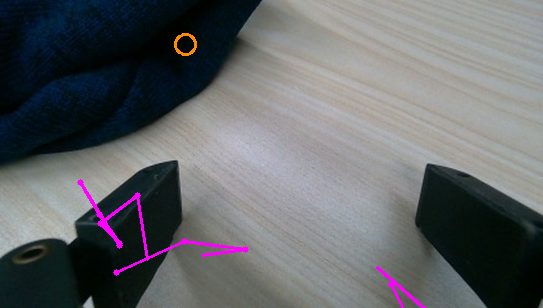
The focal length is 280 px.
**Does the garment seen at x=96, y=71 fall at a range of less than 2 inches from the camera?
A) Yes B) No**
B

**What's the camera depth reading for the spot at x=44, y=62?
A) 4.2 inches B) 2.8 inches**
A

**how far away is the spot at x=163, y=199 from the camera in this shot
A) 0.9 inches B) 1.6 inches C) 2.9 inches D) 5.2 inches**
C

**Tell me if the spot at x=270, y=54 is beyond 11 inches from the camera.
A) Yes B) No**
B

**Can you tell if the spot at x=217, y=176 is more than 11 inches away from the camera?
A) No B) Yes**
A

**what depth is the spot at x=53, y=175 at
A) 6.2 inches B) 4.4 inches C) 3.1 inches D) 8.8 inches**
B

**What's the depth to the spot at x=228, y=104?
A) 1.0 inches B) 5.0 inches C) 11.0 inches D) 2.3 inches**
B

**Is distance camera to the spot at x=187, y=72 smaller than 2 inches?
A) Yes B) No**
B

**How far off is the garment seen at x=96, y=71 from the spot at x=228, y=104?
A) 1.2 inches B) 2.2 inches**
B

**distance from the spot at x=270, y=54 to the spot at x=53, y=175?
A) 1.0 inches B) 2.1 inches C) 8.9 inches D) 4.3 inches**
D

